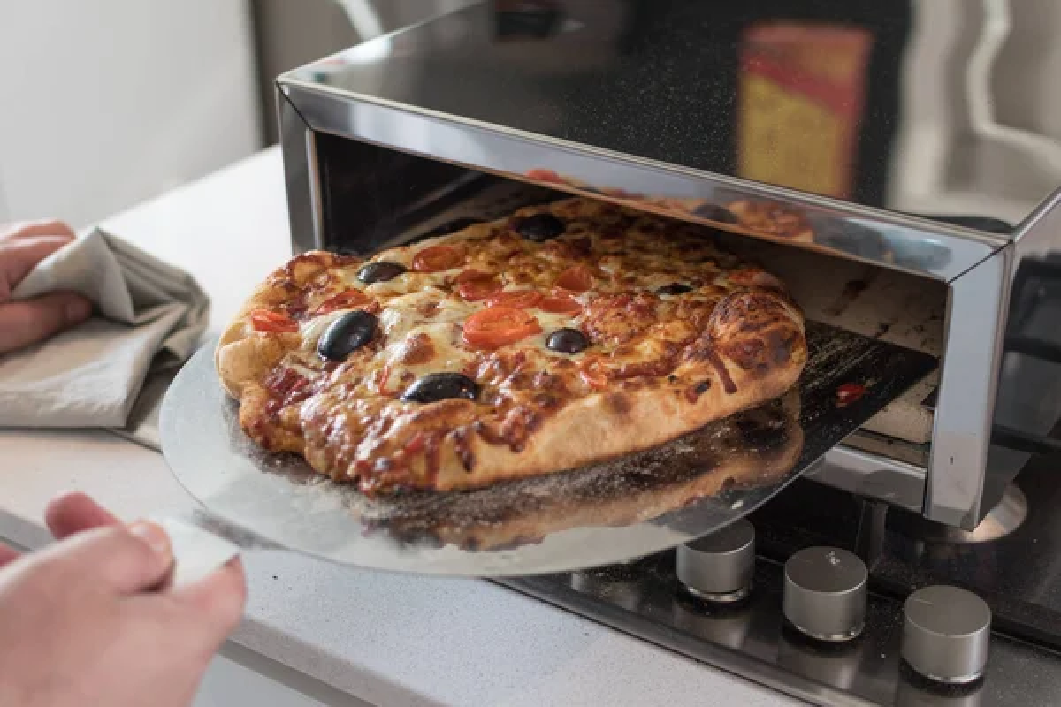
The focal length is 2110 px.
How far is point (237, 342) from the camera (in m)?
0.913
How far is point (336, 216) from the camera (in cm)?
102.4
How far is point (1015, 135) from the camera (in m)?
0.918
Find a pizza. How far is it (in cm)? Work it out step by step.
Location: (508, 347)
Opposite edges: (221, 379), (800, 315)
Apparent size = sqrt((800 - 221)^2 + (379 - 315)^2) = 583 px
Real size ≈ 24.9 cm
Distance = focal length * real size / apparent size = 2110 * 24.9 / 583 = 90.1 cm
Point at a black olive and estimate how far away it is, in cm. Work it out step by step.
Location: (441, 387)
Opposite edges: (402, 395), (478, 384)
Apparent size = sqrt((478 - 402)^2 + (395 - 384)^2) = 77 px
Real size ≈ 3.2 cm
Distance = focal length * real size / apparent size = 2110 * 3.2 / 77 = 87.7 cm
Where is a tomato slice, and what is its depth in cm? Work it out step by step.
Location: (499, 327)
Opposite edges: (464, 333), (536, 322)
Apparent size = sqrt((536 - 464)^2 + (333 - 322)^2) = 73 px
Real size ≈ 3.2 cm
Distance = focal length * real size / apparent size = 2110 * 3.2 / 73 = 92.5 cm
